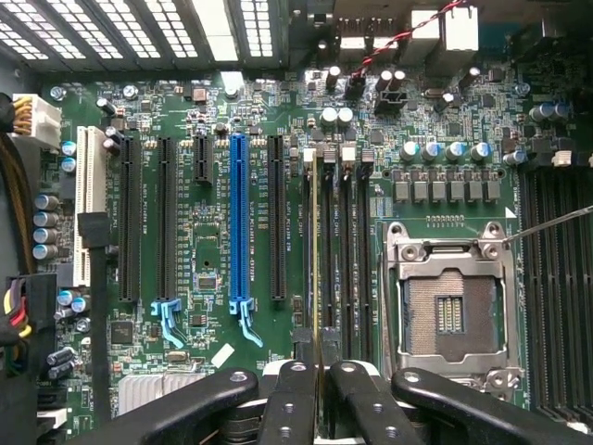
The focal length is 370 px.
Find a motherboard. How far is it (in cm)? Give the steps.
Position in the image: (276, 208)
Opposite edges: (40, 260), (516, 232)
Size in the image = √((516 - 40)² + (260 - 232)²) = 477 px
Actual size ≈ 27.4 cm
Distance from the camera = focal length · actual size / size in the image = 370 · 27.4 / 477 = 21.3 cm
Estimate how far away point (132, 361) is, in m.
0.204
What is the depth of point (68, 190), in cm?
20.4
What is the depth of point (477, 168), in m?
0.213
